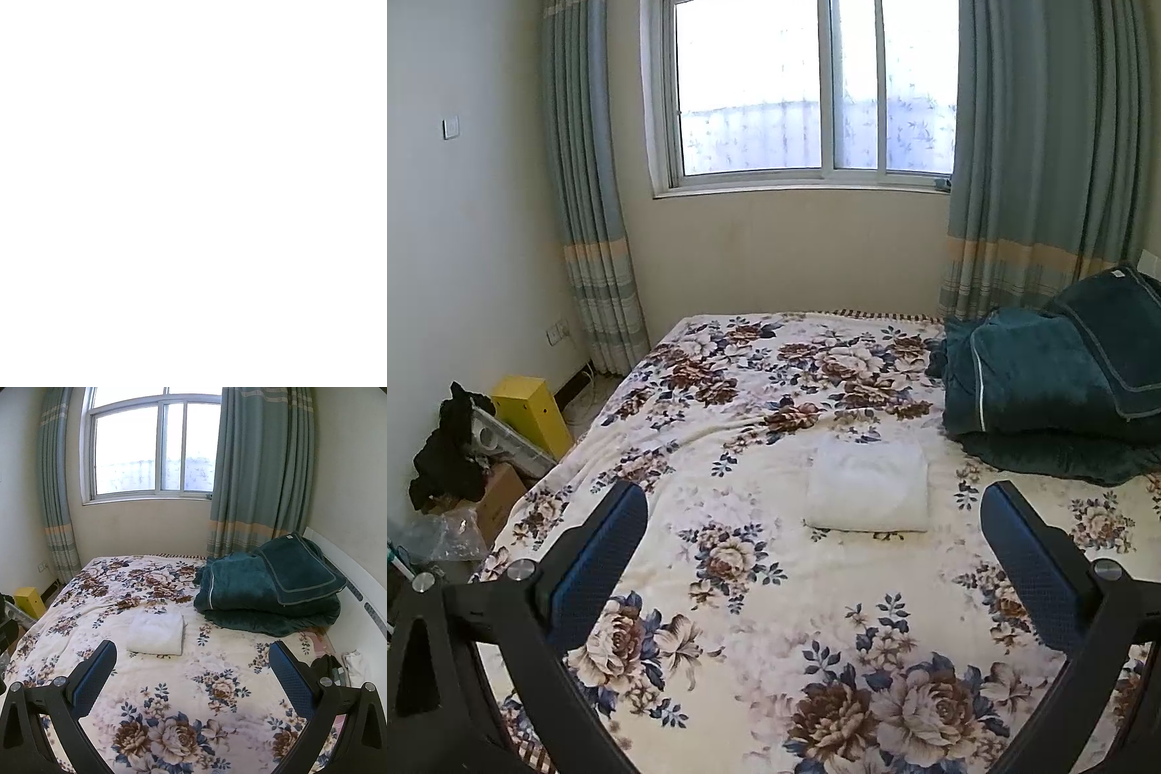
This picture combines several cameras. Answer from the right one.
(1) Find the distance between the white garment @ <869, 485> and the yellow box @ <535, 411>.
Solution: 54.5 inches
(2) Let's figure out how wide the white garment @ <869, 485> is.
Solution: 10.8 inches
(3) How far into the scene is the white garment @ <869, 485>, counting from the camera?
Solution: 34.4 inches
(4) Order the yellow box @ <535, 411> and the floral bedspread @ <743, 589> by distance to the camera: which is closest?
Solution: the floral bedspread
